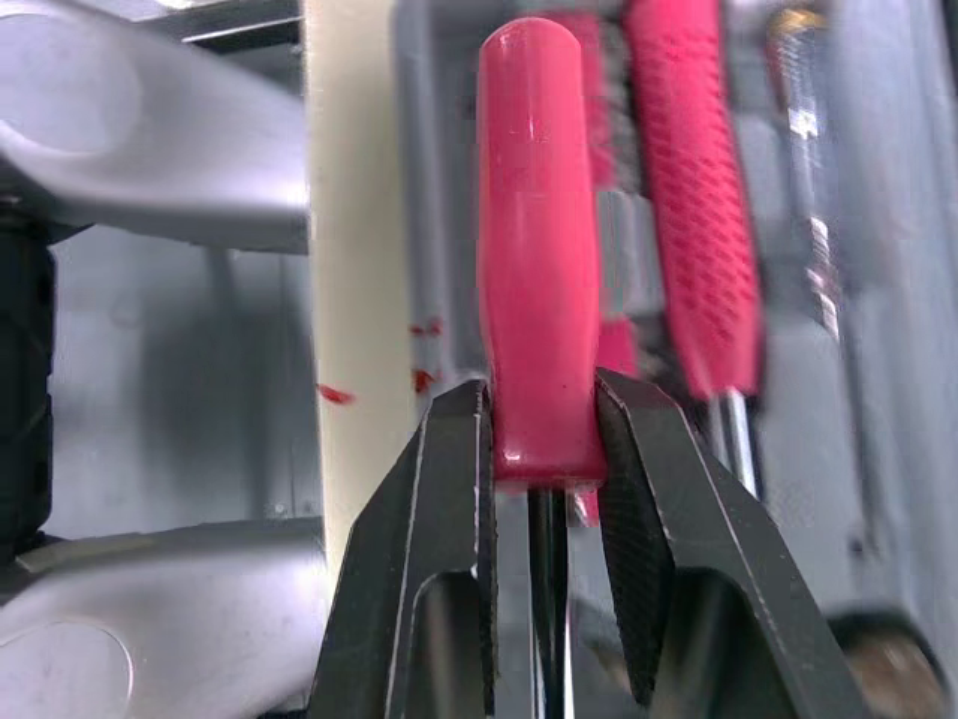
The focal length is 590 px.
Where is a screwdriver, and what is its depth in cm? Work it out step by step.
Position in the image: (541, 268)
Opposite edges: (491, 369), (594, 366)
Apparent size = sqrt((594 - 491)^2 + (369 - 366)^2) = 103 px
True size: about 1.5 cm
Depth = focal length * true size / apparent size = 590 * 1.5 / 103 = 8.6 cm
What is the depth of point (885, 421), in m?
0.131
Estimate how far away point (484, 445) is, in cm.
7.5
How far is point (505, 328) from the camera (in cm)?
8.9
